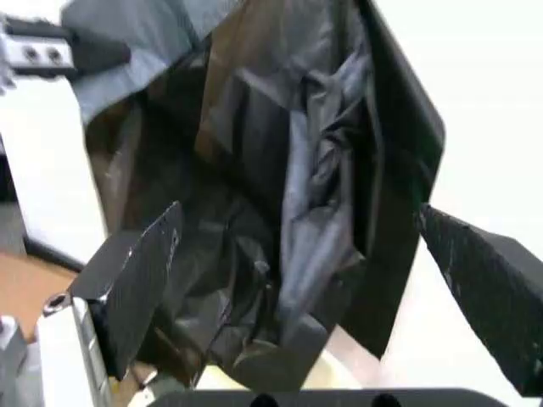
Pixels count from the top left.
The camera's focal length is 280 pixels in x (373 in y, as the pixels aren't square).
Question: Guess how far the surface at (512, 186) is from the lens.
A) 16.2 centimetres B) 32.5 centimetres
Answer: B

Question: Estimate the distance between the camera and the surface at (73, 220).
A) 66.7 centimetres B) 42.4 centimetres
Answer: A

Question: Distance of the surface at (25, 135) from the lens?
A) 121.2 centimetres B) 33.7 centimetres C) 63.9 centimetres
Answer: C

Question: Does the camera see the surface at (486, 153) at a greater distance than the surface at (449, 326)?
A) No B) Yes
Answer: A

